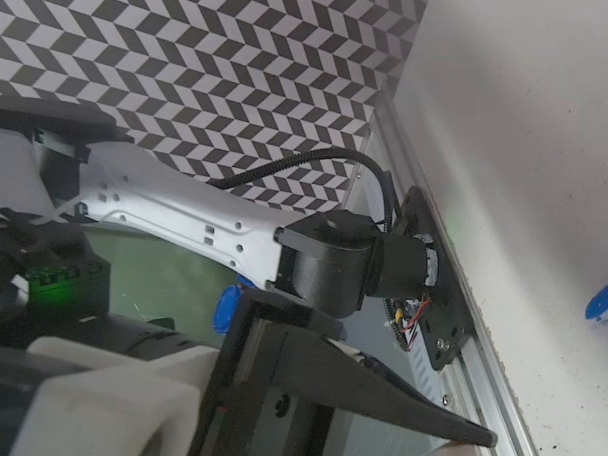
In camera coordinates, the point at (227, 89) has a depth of 64.7 centimeters.
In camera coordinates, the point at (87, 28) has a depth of 60.0 centimeters.
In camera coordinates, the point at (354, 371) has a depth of 15.3 centimeters.
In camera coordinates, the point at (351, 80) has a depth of 63.4 centimeters.
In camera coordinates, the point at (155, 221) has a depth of 42.0 centimeters.
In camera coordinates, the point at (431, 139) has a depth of 45.2 centimeters.
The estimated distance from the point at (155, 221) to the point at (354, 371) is 30.4 centimeters.
